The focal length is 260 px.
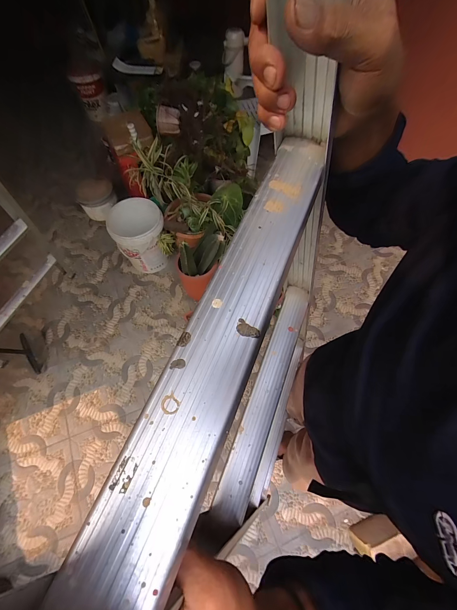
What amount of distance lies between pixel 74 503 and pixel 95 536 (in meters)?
1.50

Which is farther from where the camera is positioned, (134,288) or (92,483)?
(134,288)

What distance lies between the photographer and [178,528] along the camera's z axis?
0.423 feet

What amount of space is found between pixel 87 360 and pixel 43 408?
31.1 centimetres

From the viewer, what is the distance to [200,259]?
4.408ft

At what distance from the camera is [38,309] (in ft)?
5.39

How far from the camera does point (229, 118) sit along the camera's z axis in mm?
1606

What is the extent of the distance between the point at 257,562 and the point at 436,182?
1.52 m

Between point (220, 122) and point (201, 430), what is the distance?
1.85 meters

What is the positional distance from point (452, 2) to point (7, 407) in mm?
1923

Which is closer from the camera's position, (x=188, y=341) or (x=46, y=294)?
(x=188, y=341)

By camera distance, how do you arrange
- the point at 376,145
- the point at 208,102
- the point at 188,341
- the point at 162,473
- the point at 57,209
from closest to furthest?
1. the point at 162,473
2. the point at 188,341
3. the point at 376,145
4. the point at 208,102
5. the point at 57,209

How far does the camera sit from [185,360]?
0.532 ft

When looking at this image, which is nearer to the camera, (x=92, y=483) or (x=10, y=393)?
(x=92, y=483)

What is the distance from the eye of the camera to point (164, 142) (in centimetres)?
156.2

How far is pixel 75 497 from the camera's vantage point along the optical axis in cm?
121.5

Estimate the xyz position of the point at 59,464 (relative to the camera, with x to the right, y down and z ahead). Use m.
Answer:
(-0.829, 0.778, 1.261)

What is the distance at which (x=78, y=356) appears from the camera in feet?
4.78

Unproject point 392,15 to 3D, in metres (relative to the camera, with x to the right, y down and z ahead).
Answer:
(0.103, -0.182, 0.162)

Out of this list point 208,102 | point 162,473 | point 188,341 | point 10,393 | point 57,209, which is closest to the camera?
point 162,473

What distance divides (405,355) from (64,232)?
227.0 centimetres

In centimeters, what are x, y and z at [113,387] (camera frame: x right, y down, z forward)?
(-62.9, 44.8, 140.4)

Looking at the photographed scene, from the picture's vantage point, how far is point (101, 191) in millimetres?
1741
